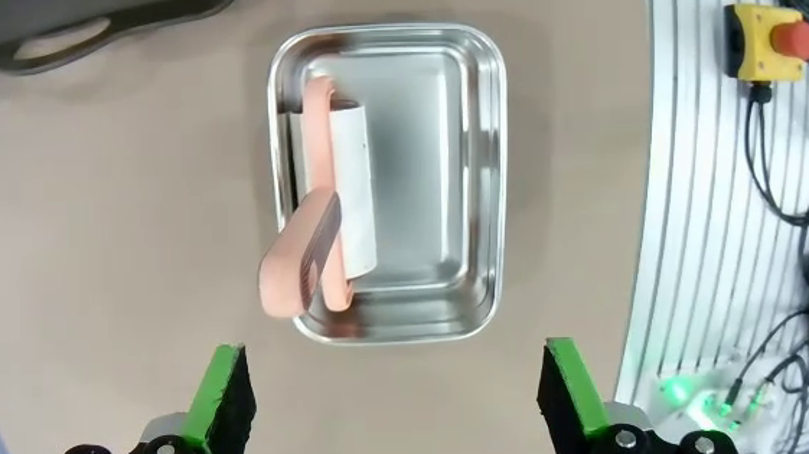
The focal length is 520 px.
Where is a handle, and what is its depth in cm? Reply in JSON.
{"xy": [292, 267], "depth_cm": 18.0}
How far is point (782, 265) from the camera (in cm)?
53.7
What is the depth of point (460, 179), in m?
0.343
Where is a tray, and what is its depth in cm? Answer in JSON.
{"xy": [429, 82], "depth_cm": 32.5}
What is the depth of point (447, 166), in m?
0.341
